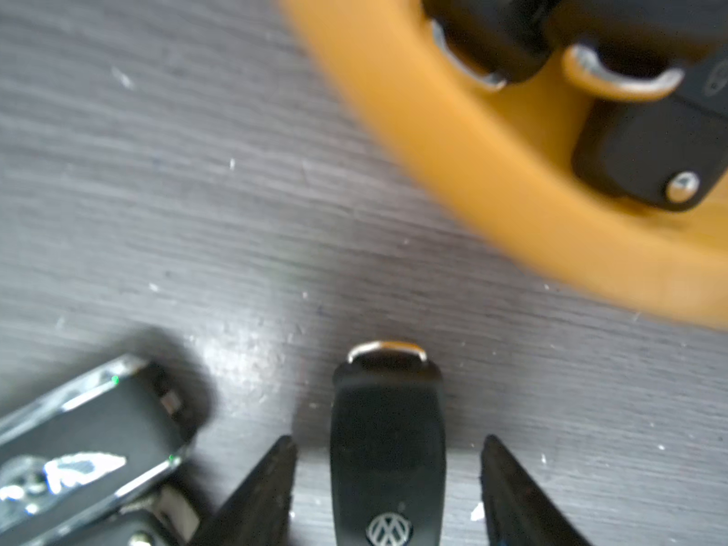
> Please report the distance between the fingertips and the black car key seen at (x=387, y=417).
0.022 m
